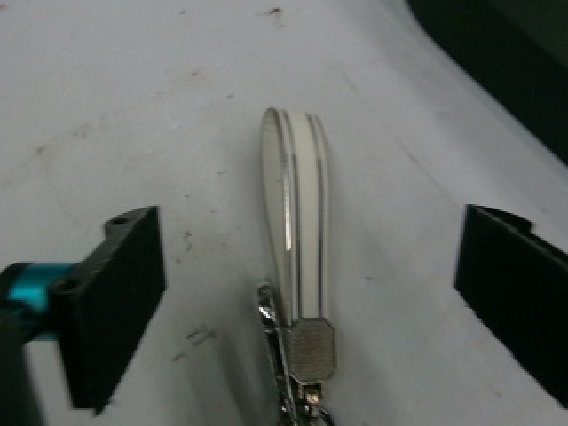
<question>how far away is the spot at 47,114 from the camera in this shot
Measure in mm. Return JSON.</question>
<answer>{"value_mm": 156}</answer>
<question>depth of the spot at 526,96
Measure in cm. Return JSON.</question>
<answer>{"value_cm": 14.7}</answer>
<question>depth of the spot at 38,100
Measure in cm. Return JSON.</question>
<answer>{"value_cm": 15.9}</answer>
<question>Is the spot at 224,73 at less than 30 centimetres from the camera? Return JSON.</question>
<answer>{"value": true}</answer>
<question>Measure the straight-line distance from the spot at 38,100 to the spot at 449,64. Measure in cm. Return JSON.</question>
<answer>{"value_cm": 17.6}</answer>
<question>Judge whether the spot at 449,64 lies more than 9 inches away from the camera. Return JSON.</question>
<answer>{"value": false}</answer>
